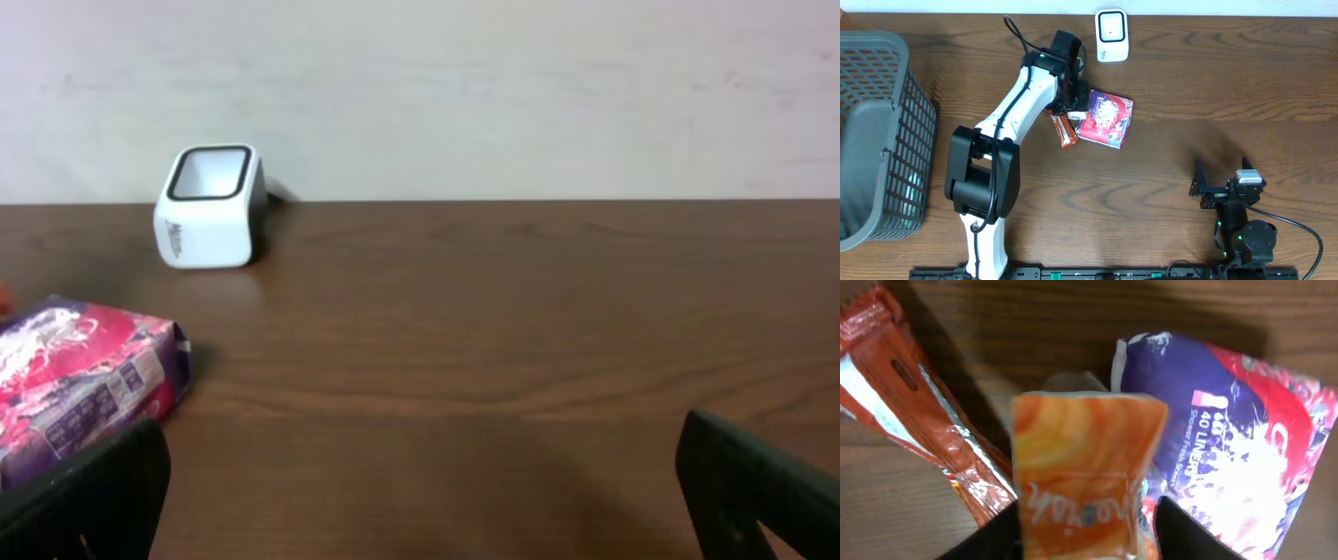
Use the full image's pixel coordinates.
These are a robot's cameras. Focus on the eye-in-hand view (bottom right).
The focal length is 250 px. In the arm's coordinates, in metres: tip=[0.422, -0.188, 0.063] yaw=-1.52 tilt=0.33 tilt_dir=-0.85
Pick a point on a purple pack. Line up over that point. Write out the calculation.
Purple pack: pixel (1229, 436)
Going straight down, the gripper lands at: (1087, 509)
Error right in the image ≈ 0.062 m
Error up in the image ≈ 0.024 m
Image right, in the arm's axes = (cos(yaw), sin(yaw)) = (cos(-1.52), sin(-1.52)) = (0.051, -0.999)
Image up, in the arm's axes = (-sin(yaw), cos(yaw)) = (0.999, 0.051)
Move = error right × image right + error up × image up = 0.062 × (0.051, -0.999) + 0.024 × (0.999, 0.051) = (0.027, -0.061) m
New position = tip + move = (0.422, -0.188) + (0.027, -0.061) = (0.449, -0.249) m
Distance to move = √(0.027² + (-0.061)²) = 0.067 m
Lined up before moving (within 0.02 m)? 0.067 ≥ 0.02, so no
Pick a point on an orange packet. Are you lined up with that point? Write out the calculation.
Orange packet: pixel (1085, 467)
Going straight down, the gripper lands at: (1087, 509)
Error right in the image ≈ -0.005 m
Error up in the image ≈ 0.024 m
Image right, in the arm's axes = (cos(yaw), sin(yaw)) = (cos(-1.52), sin(-1.52)) = (0.051, -0.999)
Image up, in the arm's axes = (-sin(yaw), cos(yaw)) = (0.999, 0.051)
Move = error right × image right + error up × image up = -0.005 × (0.051, -0.999) + 0.024 × (0.999, 0.051) = (0.024, 0.006) m
New position = tip + move = (0.422, -0.188) + (0.024, 0.006) = (0.446, -0.182) m
Distance to move = √(0.024² + 0.006²) = 0.025 m
Lined up (within 0.02 m)? 0.025 ≥ 0.02, so no
